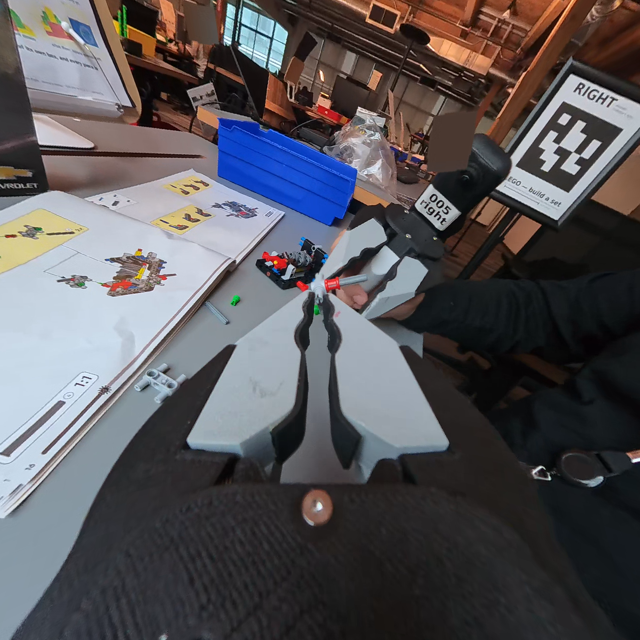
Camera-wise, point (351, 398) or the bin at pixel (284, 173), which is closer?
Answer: Point (351, 398)
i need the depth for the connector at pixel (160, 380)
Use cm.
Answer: 18 cm
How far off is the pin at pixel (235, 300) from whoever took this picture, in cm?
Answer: 28 cm
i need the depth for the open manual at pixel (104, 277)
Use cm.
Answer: 23 cm
